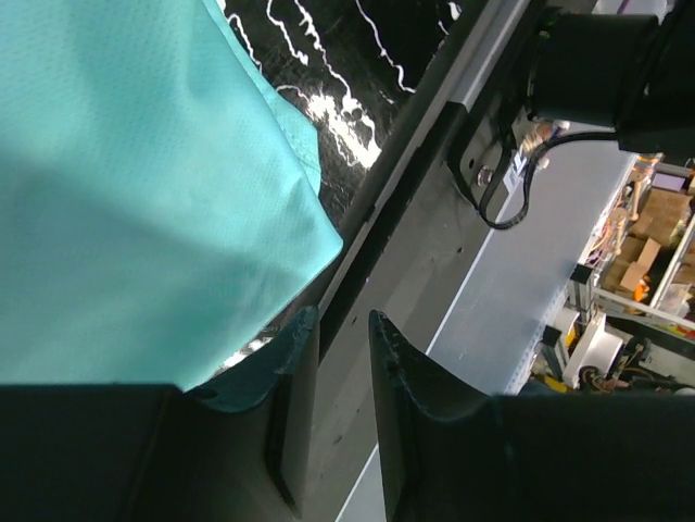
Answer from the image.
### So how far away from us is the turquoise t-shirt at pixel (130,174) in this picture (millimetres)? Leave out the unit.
117

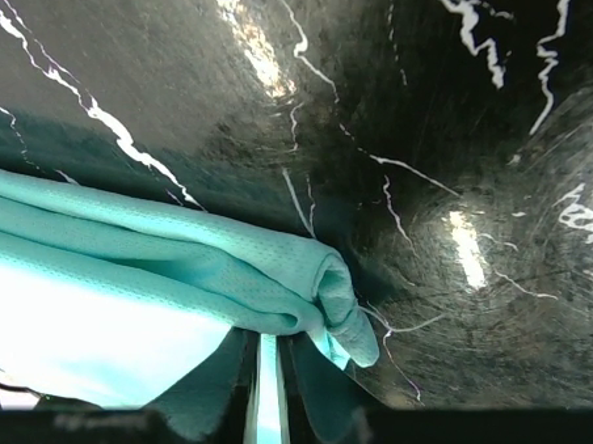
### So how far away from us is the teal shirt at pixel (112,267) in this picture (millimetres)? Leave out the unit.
139

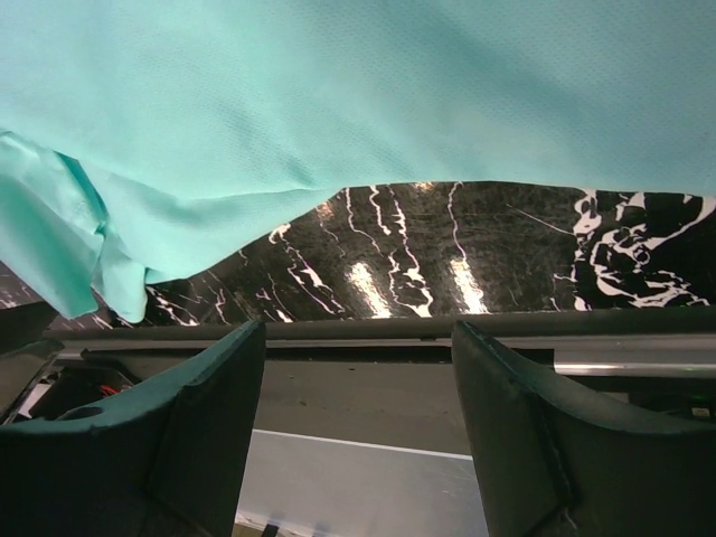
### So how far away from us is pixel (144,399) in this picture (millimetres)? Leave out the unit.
82

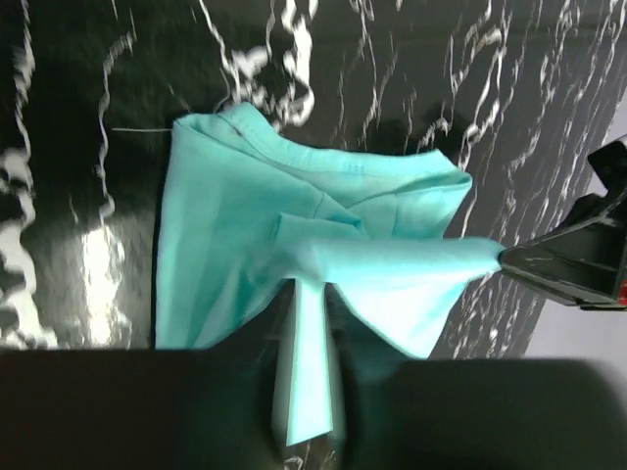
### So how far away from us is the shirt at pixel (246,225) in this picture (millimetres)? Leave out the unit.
207

